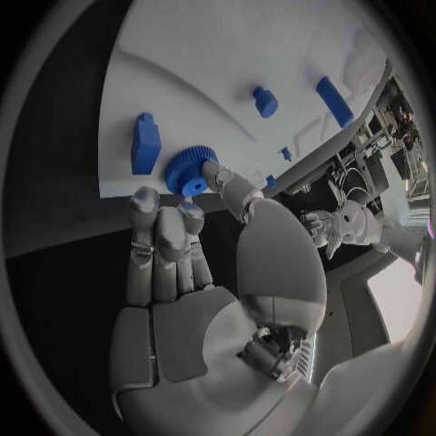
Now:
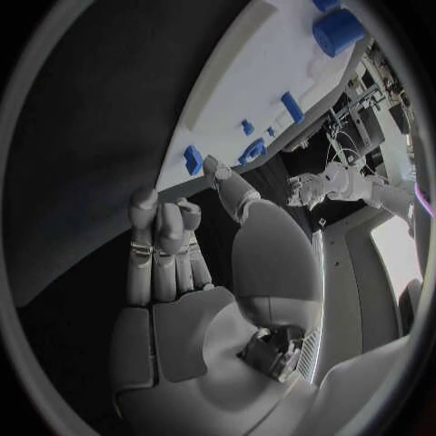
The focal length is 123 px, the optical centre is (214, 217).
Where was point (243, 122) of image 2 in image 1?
[256, 91]
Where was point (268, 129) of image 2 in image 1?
[283, 150]
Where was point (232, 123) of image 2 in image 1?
[236, 87]
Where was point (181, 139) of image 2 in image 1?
[125, 93]
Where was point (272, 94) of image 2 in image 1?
[308, 65]
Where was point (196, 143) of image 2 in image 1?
[163, 117]
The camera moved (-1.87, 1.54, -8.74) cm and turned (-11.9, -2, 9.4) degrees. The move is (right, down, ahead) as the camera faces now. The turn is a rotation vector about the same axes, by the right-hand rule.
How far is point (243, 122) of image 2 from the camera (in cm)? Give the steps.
In image 1: (256, 91)
Lens distortion: too large to triangulate
Depth by eye ≈ 13.3 cm
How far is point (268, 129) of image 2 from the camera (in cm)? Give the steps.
In image 1: (283, 150)
Lens distortion: too large to triangulate
Depth by eye ≈ 23.8 cm
